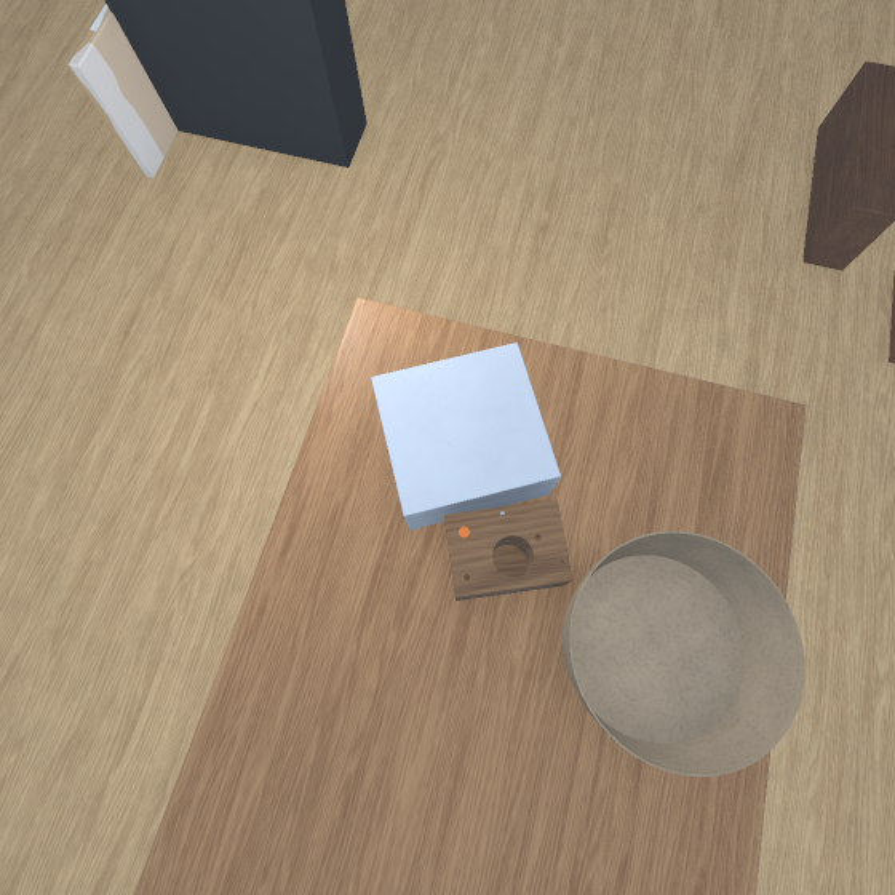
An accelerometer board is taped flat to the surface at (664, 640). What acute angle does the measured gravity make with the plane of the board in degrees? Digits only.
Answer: 90
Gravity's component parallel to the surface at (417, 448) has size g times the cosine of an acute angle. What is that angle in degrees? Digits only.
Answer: 90
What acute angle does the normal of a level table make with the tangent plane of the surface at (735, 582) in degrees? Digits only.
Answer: 6
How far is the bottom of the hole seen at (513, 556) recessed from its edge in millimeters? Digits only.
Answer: 74
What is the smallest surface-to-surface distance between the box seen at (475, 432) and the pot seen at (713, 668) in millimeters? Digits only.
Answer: 101
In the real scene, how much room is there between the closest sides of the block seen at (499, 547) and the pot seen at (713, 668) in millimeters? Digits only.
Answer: 8
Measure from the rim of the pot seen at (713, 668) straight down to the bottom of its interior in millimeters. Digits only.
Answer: 105
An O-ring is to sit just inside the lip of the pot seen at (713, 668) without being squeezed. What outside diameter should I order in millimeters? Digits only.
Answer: 237
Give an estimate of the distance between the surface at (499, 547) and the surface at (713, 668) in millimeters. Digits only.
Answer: 291
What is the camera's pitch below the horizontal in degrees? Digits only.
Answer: 72
